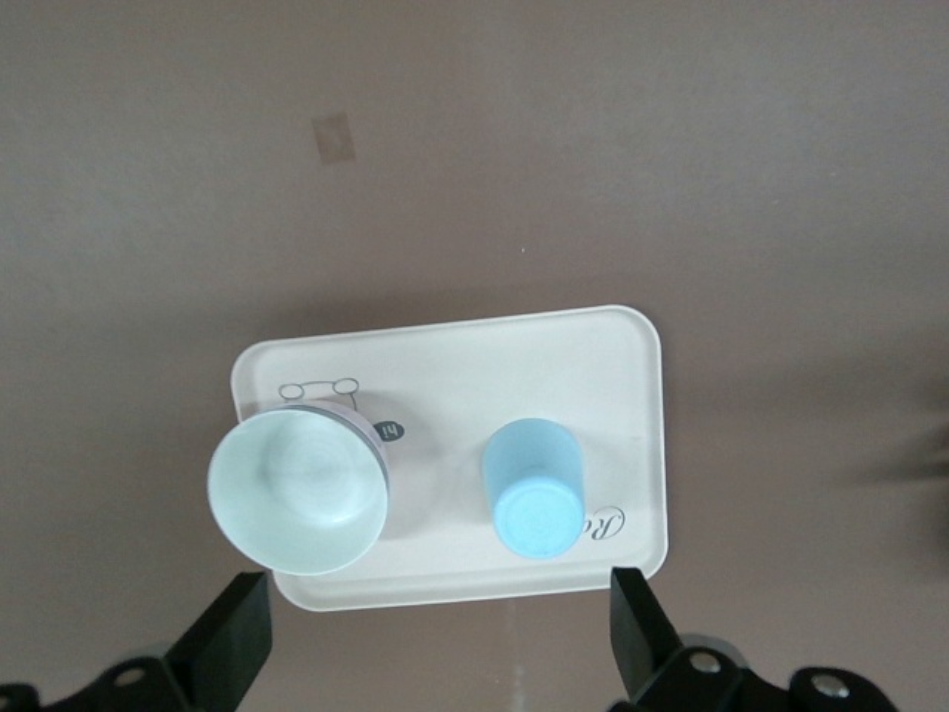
Query: If the image were flipped so that left becomes right, which side of the upright white cup at (x=298, y=490) would the light blue cup at (x=536, y=487) be on, left or right?
Result: Left.
Query: A mislabeled point sits on the upright white cup at (x=298, y=490) although it was supposed to mark the light blue cup at (x=536, y=487). Is the mistake an offset to the right or left?
Result: Left.
